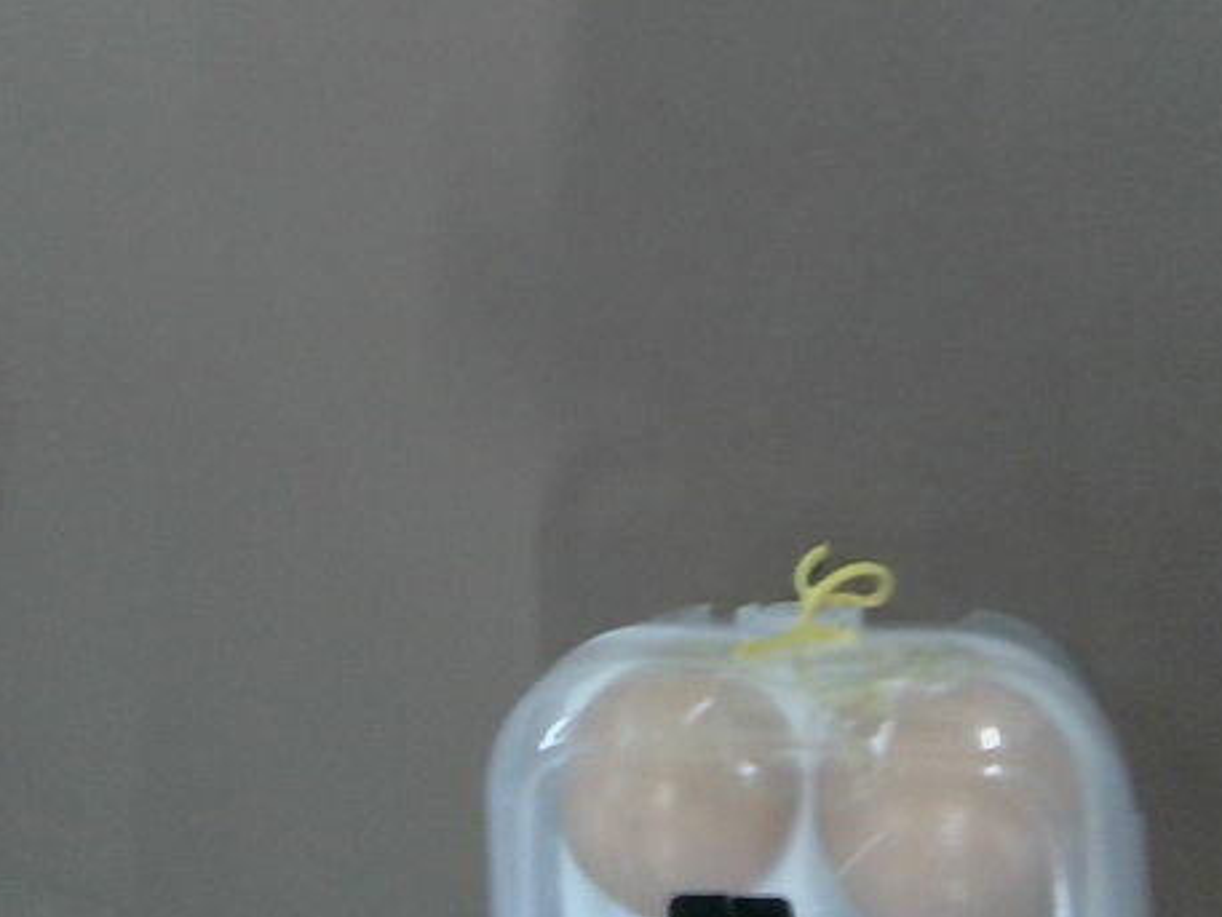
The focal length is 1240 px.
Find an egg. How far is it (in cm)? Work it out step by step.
Location: (683, 779)
Opposite edges: (560, 794), (798, 794)
Size in the image = 798 − 560 = 238 px
Physical size ≈ 4.0 cm
Distance = focal length × physical size ÷ size in the image = 1240 × 4.0 ÷ 238 = 20.8 cm
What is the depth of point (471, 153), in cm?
28.6
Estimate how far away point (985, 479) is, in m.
0.24
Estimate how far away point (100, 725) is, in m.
0.31
